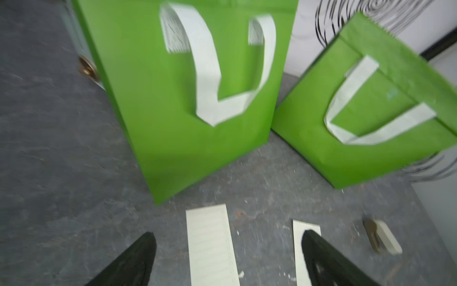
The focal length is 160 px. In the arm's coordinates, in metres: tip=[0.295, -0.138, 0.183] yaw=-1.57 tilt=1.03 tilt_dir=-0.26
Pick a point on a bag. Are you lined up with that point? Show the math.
Bag: at (164, 49)
Spot straight below the gripper: (181, 238)
Error right in the picture ≈ -0.058 m
Error up in the picture ≈ 0.127 m
Picture right, in the arm's axes = (cos(yaw), sin(yaw)) = (cos(-1.57), sin(-1.57)) = (0.001, -1.000)
Picture up, in the arm's axes = (-sin(yaw), cos(yaw)) = (1.000, 0.001)
Move = error right × picture right + error up × picture up = -0.058 × (0.001, -1.000) + 0.127 × (1.000, 0.001) = (0.127, 0.058) m
Target = tip + move = (0.295, -0.138) + (0.127, 0.058) = (0.422, -0.080) m
Distance to move = √(0.127² + 0.058²) = 0.140 m
Lined up (within 0.02 m)? 0.140 ≥ 0.02, so no
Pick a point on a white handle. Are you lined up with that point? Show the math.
White handle: at (188, 36)
Spot straight below the gripper: (181, 238)
Error right in the picture ≈ -0.042 m (measured in the arm's xy plane; from this camera angle, the point appears right of the landing spot)
Error up in the picture ≈ 0.121 m
Picture right, in the arm's axes = (cos(yaw), sin(yaw)) = (cos(-1.57), sin(-1.57)) = (0.001, -1.000)
Picture up, in the arm's axes = (-sin(yaw), cos(yaw)) = (1.000, 0.001)
Move = error right × picture right + error up × picture up = -0.042 × (0.001, -1.000) + 0.121 × (1.000, 0.001) = (0.121, 0.042) m
Target = tip + move = (0.295, -0.138) + (0.121, 0.042) = (0.416, -0.096) m
Distance to move = √(0.121² + 0.042²) = 0.128 m
Lined up (within 0.02 m)? 0.128 ≥ 0.02, so no
